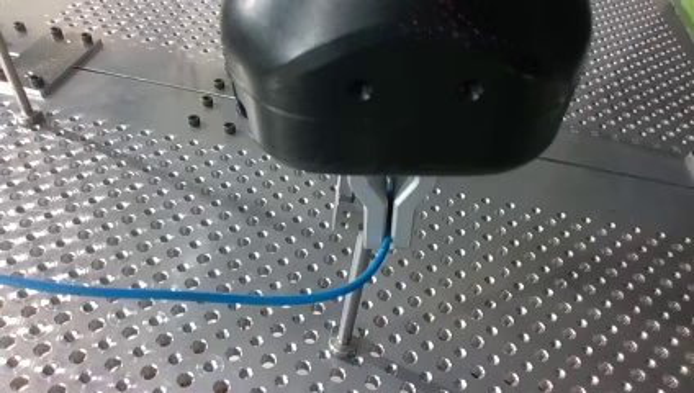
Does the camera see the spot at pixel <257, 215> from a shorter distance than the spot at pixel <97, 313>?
nope
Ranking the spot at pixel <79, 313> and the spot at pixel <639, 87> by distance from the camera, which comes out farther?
the spot at pixel <639, 87>
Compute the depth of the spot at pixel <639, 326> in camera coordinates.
32.9 cm
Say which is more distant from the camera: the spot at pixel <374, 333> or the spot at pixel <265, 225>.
the spot at pixel <265, 225>
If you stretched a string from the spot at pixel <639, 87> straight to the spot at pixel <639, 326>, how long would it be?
33.6 cm
